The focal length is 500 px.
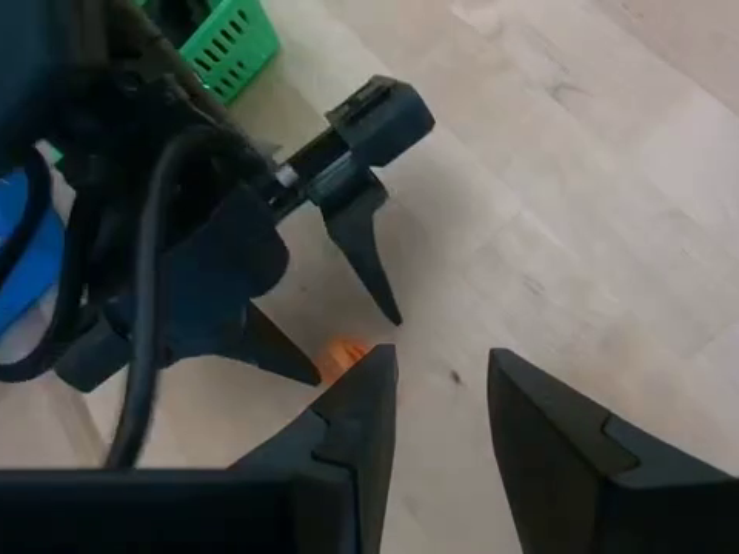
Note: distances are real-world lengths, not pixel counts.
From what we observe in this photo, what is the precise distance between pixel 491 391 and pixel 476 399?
14.3 cm

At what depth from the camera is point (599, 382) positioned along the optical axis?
21.6 centimetres

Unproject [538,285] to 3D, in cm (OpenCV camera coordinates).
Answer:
(8.1, 0.4, 23.3)

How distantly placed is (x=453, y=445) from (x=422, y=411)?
0.071 ft

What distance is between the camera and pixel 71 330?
0.20 meters

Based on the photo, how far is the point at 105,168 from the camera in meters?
0.17

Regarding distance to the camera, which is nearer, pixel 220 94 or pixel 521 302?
pixel 521 302

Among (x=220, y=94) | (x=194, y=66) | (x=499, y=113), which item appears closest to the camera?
(x=499, y=113)

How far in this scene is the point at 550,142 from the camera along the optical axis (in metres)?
0.24

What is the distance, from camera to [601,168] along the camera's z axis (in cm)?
23.1

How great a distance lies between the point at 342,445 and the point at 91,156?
148mm

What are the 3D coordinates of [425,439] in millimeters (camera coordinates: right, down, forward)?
(28, 79, 242)

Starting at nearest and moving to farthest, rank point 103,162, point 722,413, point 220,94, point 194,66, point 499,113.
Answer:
1. point 103,162
2. point 722,413
3. point 499,113
4. point 194,66
5. point 220,94

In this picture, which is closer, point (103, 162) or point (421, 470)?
point (103, 162)

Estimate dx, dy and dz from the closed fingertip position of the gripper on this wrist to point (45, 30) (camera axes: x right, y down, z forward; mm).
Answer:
(-88, -74, 5)

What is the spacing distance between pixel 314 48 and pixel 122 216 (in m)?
0.19

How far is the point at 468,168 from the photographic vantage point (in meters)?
0.26

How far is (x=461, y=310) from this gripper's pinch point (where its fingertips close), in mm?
140

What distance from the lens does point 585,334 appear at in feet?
0.73

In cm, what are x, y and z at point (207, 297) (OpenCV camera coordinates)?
(-4.9, 0.6, 15.5)

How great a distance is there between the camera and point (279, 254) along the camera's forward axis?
0.16m

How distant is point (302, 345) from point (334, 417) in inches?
8.21

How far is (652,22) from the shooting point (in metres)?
0.23

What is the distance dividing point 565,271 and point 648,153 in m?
0.07

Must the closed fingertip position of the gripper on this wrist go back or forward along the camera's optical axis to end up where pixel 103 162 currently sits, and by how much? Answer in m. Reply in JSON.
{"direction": "forward", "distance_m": 0.059}

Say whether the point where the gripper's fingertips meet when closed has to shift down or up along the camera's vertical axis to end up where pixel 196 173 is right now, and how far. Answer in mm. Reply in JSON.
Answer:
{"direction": "up", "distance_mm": 49}

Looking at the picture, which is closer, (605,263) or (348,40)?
(605,263)
